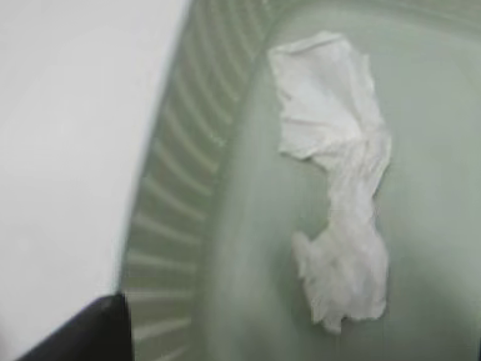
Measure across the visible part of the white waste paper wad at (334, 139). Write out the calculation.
True span ≈ 12.2 cm
Edge pixels: (321, 33), (358, 320)
Span in the image = √((358 − 321)² + (320 − 33)²) = 289 px
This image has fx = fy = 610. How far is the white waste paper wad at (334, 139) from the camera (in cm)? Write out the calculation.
Distance from the camera = focal length × true span ÷ span in the image = 610 × 12.2 ÷ 289 = 25.8 cm
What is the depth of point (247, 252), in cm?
25.4
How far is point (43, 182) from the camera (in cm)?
25.5
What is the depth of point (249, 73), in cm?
26.2
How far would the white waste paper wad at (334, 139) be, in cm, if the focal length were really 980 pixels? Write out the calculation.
Distance from the camera = focal length × true span ÷ span in the image = 980 × 12.2 ÷ 289 = 41.4 cm
